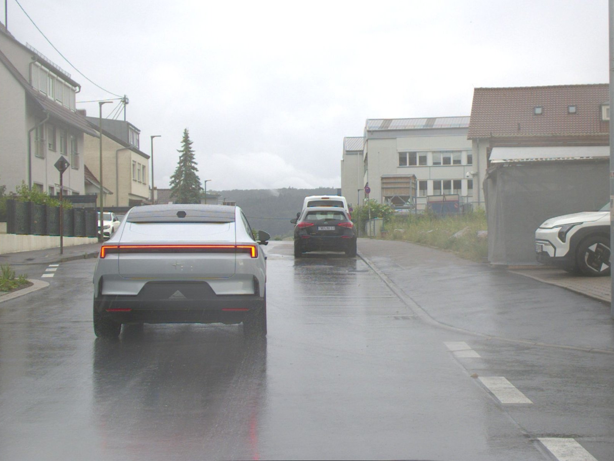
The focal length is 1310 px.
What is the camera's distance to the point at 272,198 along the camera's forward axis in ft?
46.6

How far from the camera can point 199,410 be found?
46.2 ft

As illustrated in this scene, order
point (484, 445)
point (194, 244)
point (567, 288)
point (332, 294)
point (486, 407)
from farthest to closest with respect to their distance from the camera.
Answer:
1. point (332, 294)
2. point (567, 288)
3. point (194, 244)
4. point (486, 407)
5. point (484, 445)

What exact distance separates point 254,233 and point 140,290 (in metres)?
1.36

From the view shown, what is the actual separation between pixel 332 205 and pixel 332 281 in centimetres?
213

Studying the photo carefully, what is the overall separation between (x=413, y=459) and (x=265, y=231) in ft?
22.1

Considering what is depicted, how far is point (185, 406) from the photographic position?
14114mm

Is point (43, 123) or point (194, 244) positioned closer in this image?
point (194, 244)

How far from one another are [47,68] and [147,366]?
5090 centimetres

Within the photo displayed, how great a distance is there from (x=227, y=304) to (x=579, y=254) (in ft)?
30.9

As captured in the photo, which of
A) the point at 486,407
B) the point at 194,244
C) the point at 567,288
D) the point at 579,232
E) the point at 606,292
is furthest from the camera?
the point at 579,232

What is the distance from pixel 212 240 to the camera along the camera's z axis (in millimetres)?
14126

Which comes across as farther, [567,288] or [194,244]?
[567,288]

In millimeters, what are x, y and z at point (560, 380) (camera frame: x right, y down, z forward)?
(4841, 2836, 25068)

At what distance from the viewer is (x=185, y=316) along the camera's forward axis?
14.2 meters

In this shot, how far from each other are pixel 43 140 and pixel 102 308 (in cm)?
4867

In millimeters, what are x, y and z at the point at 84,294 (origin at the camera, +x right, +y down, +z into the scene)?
(-2381, 682, 14095)

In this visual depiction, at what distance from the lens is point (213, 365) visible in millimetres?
14111

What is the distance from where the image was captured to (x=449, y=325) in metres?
16.1

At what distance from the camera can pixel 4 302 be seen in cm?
1987

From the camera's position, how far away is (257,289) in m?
14.3

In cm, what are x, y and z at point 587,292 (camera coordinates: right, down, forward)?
(394, 87, 1846)

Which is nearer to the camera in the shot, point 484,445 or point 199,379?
point 484,445
